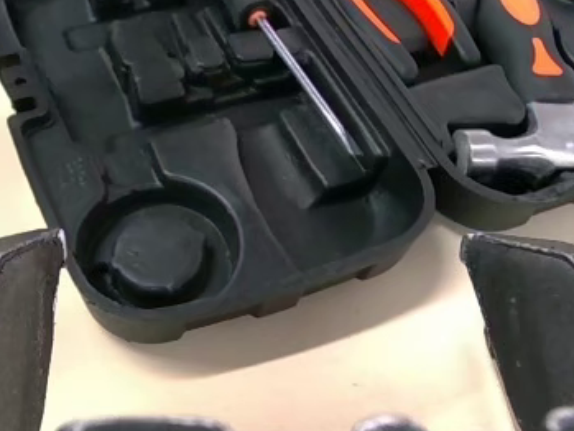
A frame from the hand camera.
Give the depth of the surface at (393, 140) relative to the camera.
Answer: roughly 10.4 in
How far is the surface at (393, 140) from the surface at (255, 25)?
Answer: roughly 3.6 in
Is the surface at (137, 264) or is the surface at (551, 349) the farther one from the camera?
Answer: the surface at (137, 264)
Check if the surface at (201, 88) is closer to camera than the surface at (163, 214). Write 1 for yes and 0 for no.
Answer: 0
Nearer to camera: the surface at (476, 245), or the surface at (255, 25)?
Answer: the surface at (476, 245)
